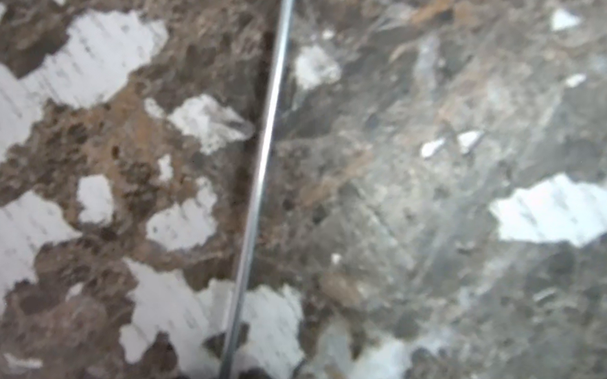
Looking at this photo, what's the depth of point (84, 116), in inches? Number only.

3.1

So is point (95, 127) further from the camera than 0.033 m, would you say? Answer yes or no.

yes

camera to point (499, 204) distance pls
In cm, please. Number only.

9.5

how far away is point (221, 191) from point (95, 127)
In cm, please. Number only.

2.6

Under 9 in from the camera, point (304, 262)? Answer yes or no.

yes

